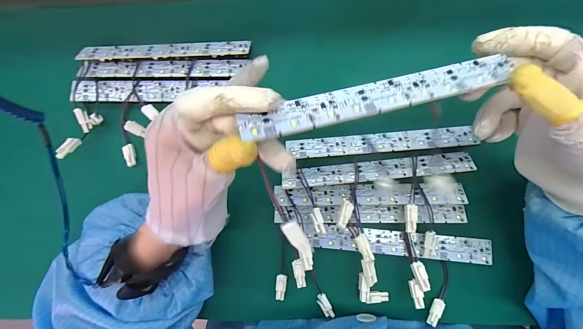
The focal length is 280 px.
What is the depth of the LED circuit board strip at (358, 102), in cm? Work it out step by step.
Edge pixels: (238, 129), (513, 67)
Actual span ≈ 18.2 cm
Span in pixels = √((513 − 238)² + (129 − 67)²) = 282 px
Distance from the camera = focal length × actual span ÷ span in pixels = 280 × 18.2 ÷ 282 = 18.1 cm
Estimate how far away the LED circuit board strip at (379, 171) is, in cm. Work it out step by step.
Edge pixels: (282, 179), (472, 160)
Actual span ≈ 19.5 cm
Span in pixels = √((472 − 282)² + (179 − 160)²) = 191 px
Distance from the camera = focal length × actual span ÷ span in pixels = 280 × 19.5 ÷ 191 = 28.6 cm
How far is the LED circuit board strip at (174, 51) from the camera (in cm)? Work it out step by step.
Edge pixels: (77, 55), (250, 48)
Actual span ≈ 19.1 cm
Span in pixels = √((250 − 77)² + (55 − 48)²) = 173 px
Distance from the camera = focal length × actual span ÷ span in pixels = 280 × 19.1 ÷ 173 = 30.9 cm
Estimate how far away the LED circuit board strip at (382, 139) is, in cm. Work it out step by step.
Edge pixels: (287, 150), (473, 135)
Actual span ≈ 19.1 cm
Span in pixels = √((473 − 287)² + (150 − 135)²) = 187 px
Distance from the camera = focal length × actual span ÷ span in pixels = 280 × 19.1 ÷ 187 = 28.6 cm
